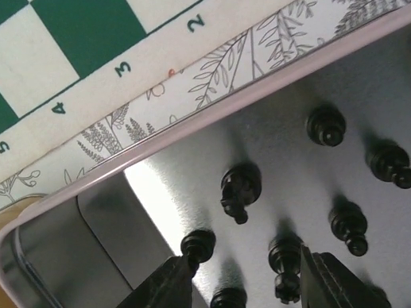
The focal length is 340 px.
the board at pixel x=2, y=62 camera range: 0.162 m
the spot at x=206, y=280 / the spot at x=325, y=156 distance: 0.086 m
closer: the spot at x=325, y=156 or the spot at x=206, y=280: the spot at x=325, y=156
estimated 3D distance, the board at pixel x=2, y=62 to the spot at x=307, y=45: 0.134 m
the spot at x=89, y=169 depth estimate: 0.171 m
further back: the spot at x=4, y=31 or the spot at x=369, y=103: the spot at x=4, y=31
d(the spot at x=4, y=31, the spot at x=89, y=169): 0.070 m
